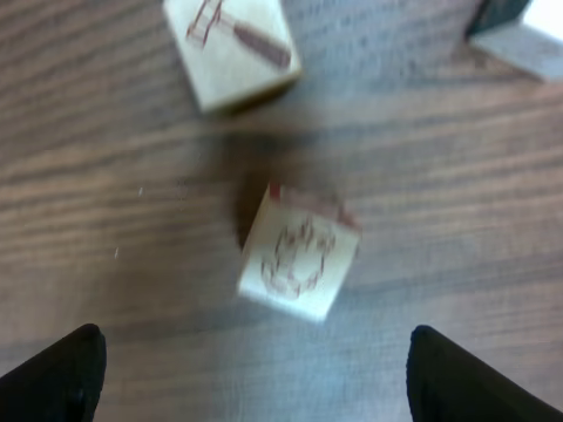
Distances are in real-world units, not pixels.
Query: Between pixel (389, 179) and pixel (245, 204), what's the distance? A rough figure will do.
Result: 52 mm.
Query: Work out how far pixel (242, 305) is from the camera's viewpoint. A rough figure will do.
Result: 149 mm.
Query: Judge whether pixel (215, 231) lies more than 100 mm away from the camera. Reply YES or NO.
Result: YES.
